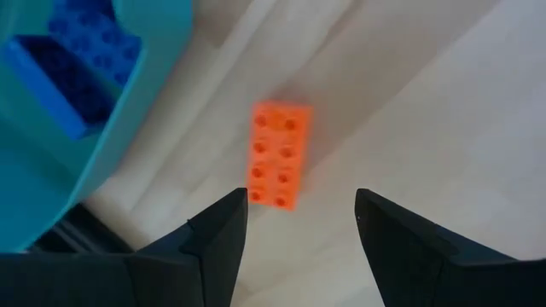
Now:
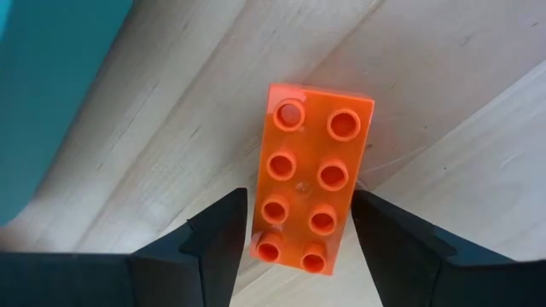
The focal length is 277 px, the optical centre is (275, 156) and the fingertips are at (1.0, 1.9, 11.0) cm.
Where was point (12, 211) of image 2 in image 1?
[95, 186]
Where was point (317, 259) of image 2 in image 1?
[283, 200]
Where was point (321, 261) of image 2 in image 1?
[285, 201]
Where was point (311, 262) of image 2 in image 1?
[279, 201]
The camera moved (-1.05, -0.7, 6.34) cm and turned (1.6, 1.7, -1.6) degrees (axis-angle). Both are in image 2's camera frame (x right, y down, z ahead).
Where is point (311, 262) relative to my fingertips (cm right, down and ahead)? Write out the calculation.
Match in image 1: (279, 201)
Lens distortion: small
Corrected for the turn = (279, 201) rotated by (-1.6, -1.7, 1.6) degrees = (269, 209)
Shift in y = 209 − 262 = -53 px
Pixels from centre = 209 − 156 = 53 px
Depth = (focal length × move down − pixels from centre × move ahead) / shift = (277 × (-0.7) − 53 × 6.34) / (-53) = (-193.9 − 336.02) / (-53) = -529.92 / (-53) = 10.0 cm
Right of the camera = (x − centre x) × depth / focal length = (311 − 275) × 10.0 / 277 = 1.3 cm
Down from the camera = (y − centre y) × depth / focal length = (262 − 156) × 10.0 / 277 = 3.8 cm
From the fingertips = (right, down, depth) − fingertips = (1.3, 3.8, 10.0) − (1.0, 1.9, 11.0) = (0.3, 1.9, -1.0) cm
Would closing now pinch that exact spot? maybe
